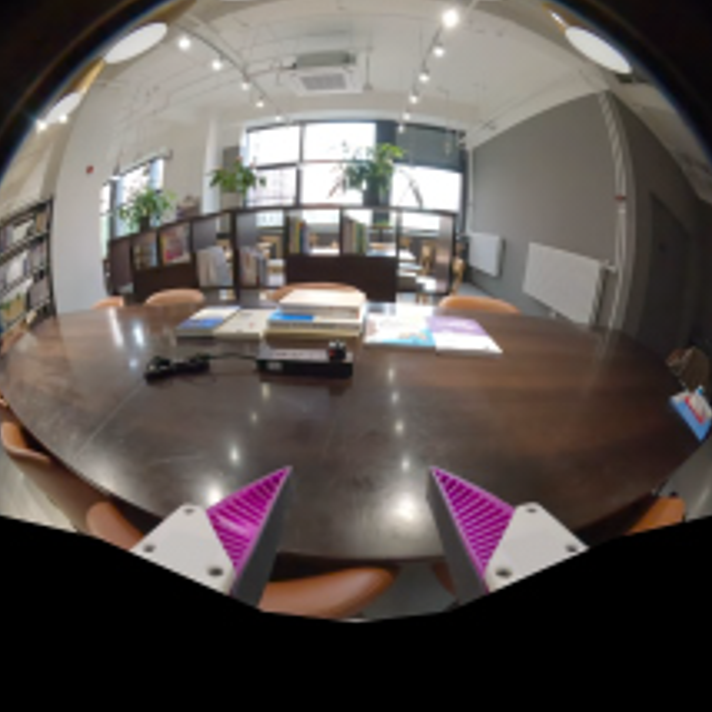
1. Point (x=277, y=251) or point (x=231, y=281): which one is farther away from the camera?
point (x=277, y=251)
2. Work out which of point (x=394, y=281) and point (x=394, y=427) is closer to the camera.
point (x=394, y=427)
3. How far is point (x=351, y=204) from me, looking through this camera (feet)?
6.0
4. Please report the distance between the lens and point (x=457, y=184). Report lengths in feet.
17.5
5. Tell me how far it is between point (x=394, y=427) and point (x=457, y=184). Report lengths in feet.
21.7
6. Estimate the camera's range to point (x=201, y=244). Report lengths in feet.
6.8
